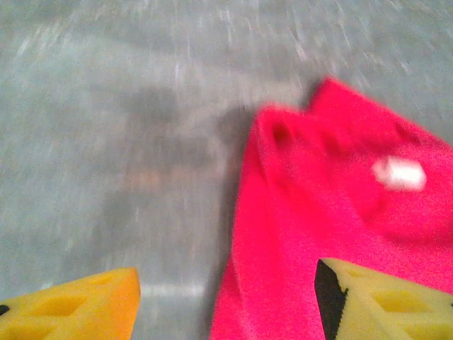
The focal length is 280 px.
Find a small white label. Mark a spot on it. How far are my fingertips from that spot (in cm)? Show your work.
Where the fingertips would meet: pixel (226, 273), depth ≈ 9.4 cm
Small white label: pixel (400, 173), depth ≈ 19.6 cm
Forward = object depth - fingertip depth = 19.6 - 9.4 = 10.2 cm
Right of the fingertips ≈ 12.5 cm
Down from the fingertips ≈ -3.3 cm
Straight-line distance = sqrt(forward^2 + right^2 + down^2) = sqrt(10.2^2 + 12.5^2 + (-3.3)^2) = 16.5 cm
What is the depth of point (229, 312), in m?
0.198
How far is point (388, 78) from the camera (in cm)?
19.7
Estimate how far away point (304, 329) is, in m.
0.192
